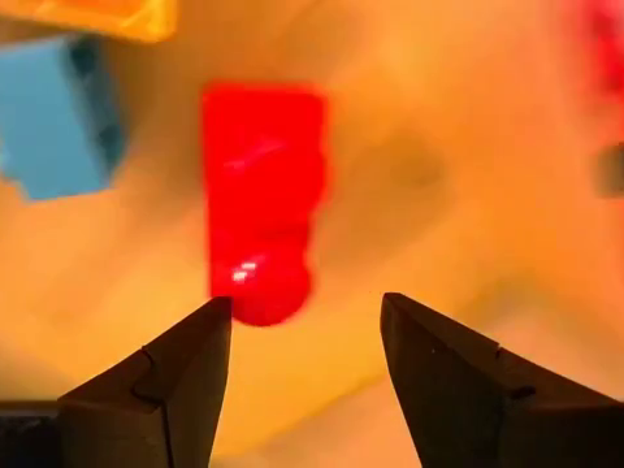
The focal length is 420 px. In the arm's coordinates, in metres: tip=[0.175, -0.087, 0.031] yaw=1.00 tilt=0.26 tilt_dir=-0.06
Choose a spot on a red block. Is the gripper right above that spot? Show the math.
Red block: at (259, 195)
Where the gripper would land: (304, 300)
Offset right in the image ≈ -0.012 m
Offset up in the image ≈ 0.029 m
Image right, in the arm's axes = (cos(yaw), sin(yaw)) = (cos(1.00), sin(1.00)) = (0.540, 0.841)
Image up, in the arm's axes = (-sin(yaw), cos(yaw)) = (-0.841, 0.540)
Move = offset right × image right + offset up × image up = -0.012 × (0.540, 0.841) + 0.029 × (-0.841, 0.540) = (-0.031, 0.006) m
Goal = tip + move = (0.175, -0.087) + (-0.031, 0.006) = (0.144, -0.081) m
Distance to move = √((-0.031)² + 0.006²) = 0.032 m
Lined up (within 0.02 m)? 0.032 ≥ 0.02, so no
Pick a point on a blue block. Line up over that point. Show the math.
Blue block: at (44, 117)
Where the gripper would land: (304, 300)
Offset right in the image ≈ -0.055 m
Offset up in the image ≈ 0.050 m
Image right, in the arm's axes = (cos(yaw), sin(yaw)) = (cos(1.00), sin(1.00)) = (0.540, 0.841)
Image up, in the arm's axes = (-sin(yaw), cos(yaw)) = (-0.841, 0.540)
Move = offset right × image right + offset up × image up = -0.055 × (0.540, 0.841) + 0.050 × (-0.841, 0.540) = (-0.072, -0.019) m
Goal = tip + move = (0.175, -0.087) + (-0.072, -0.019) = (0.103, -0.106) m
Distance to move = √((-0.072)² + (-0.019)²) = 0.074 m
Already lined up (within 0.02 m)? 0.074 ≥ 0.02, so no
